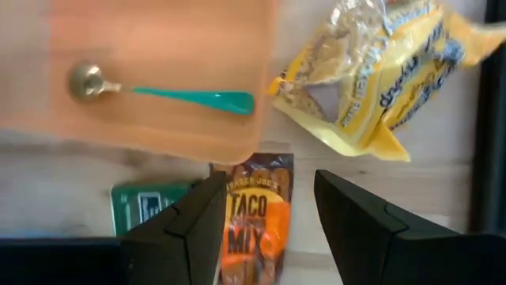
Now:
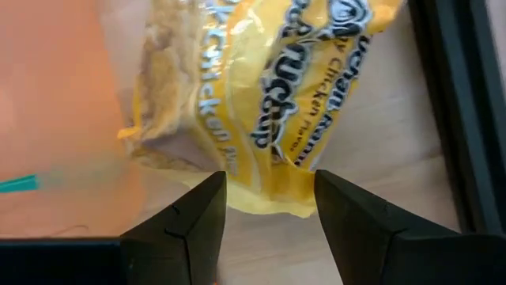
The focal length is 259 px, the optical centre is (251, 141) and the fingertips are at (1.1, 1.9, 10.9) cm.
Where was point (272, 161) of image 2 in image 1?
[379, 120]
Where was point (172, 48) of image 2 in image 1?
[346, 40]
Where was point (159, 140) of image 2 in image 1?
[316, 87]
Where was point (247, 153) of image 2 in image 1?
[368, 109]
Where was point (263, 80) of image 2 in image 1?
[403, 68]
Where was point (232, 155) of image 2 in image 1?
[355, 109]
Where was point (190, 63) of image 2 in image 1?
[358, 51]
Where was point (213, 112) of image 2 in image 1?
[366, 77]
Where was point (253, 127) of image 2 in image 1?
[385, 91]
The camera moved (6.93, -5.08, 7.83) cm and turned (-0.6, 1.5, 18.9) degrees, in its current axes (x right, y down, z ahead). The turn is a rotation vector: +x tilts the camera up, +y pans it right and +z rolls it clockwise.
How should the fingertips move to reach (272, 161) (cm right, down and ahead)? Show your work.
In image 1: (379, 120)
Lens distortion: small
Without the rotation = (379, 120) rotated by (0.6, -1.5, -18.9) degrees = (357, 79)
Disparity in x = 357 - 272 = 85 px
Pixels from centre = 357 - 251 = 106 px
Depth = (focal length * move right - pixels from centre * move ahead) / disparity = (259 * 6.93 - 106 * 7.83) / 85 = (1794.87 - 829.98) / 85 = 964.89 / 85 = 11.4 cm
Right of the camera = (x - centre x) * depth / focal length = (272 - 251) * 11.4 / 259 = 0.9 cm
Down from the camera = (y - centre y) * depth / focal length = (161 - 141) * 11.4 / 259 = 0.9 cm
From the fingertips = (right, down, depth) - fingertips = (0.9, 0.9, 11.4) - (1.1, 1.9, 10.9) = (-0.2, -1.0, 0.5) cm
Would the fingertips close on that exact spot? maybe
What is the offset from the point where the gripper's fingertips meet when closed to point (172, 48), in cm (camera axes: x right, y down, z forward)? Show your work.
In image 1: (346, 40)
Lens distortion: small
Without the rotation = (346, 40) rotated by (0.6, -1.5, -18.9) degrees = (301, 13)
Disparity in x = 301 - 172 = 129 px
Pixels from centre = 301 - 251 = 50 px
Depth = (focal length * move right - pixels from centre * move ahead) / disparity = (259 * 6.93 - 50 * 7.83) / 129 = (1794.87 - 391.5) / 129 = 1403.37 / 129 = 10.9 cm
Right of the camera = (x - centre x) * depth / focal length = (172 - 251) * 10.9 / 259 = -3.3 cm
Down from the camera = (y - centre y) * depth / focal length = (48 - 141) * 10.9 / 259 = -3.9 cm
From the fingertips = (right, down, depth) - fingertips = (-3.3, -3.9, 10.9) - (1.1, 1.9, 10.9) = (-4.4, -5.8, 0.0) cm
Would the fingertips close on that exact spot? no
